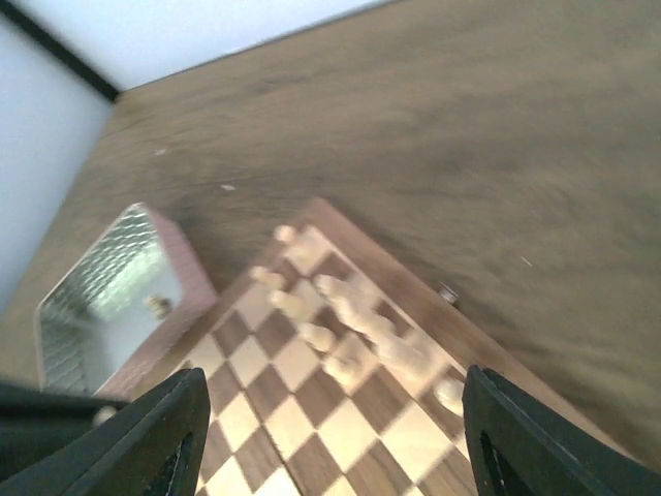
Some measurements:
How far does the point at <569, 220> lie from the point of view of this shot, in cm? 25.9 cm.
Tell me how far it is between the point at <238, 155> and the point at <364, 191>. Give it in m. 0.190 m.
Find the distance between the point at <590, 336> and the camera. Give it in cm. 22.6 cm.
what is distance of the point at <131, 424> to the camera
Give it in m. 0.065 m.
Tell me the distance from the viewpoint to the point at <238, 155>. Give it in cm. 47.2 cm.
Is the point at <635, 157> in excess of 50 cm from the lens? No.
